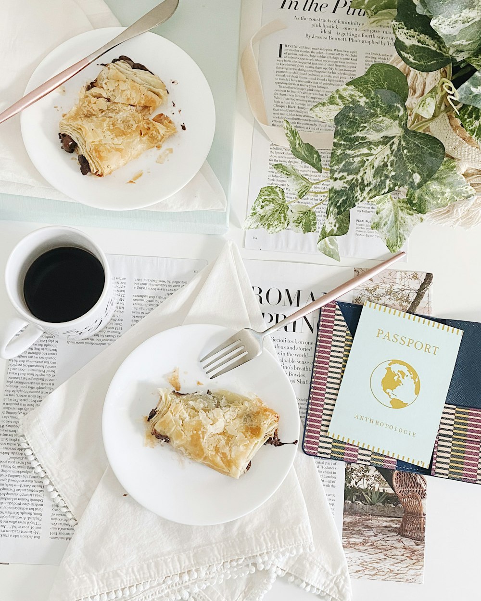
Distance of the magazine page @ (297,366) from the lens?
[A] 36.4 centimetres [B] 73.0 centimetres
Answer: [B]
I want to know how far the white ceramic plate @ (170,467) is from the camera.
[A] 136.4 centimetres [B] 68.4 centimetres [C] 272.0 centimetres [D] 34.3 centimetres
Answer: [B]
The silver fork @ (254,338) — depth?
[A] 120.1 centimetres [B] 22.6 centimetres [C] 68.9 centimetres [D] 39.5 centimetres
Answer: [C]
Camera distance of the light blue book cover @ (396,383)?
[A] 43.6 centimetres [B] 72.3 centimetres [C] 26.3 centimetres [D] 119.9 centimetres
Answer: [B]
